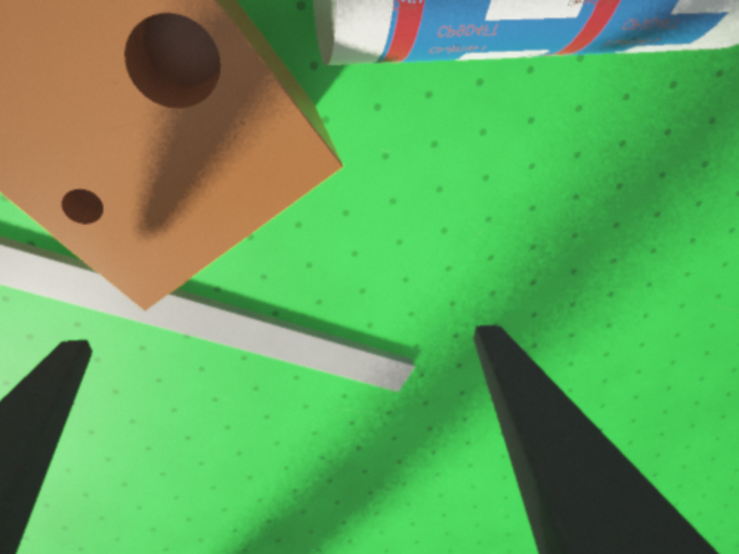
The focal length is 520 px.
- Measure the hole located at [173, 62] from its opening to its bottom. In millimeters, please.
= 27
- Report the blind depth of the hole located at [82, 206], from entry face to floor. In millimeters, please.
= 10
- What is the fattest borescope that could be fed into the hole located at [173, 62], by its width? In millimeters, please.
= 23
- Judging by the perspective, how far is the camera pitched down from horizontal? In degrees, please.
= 55
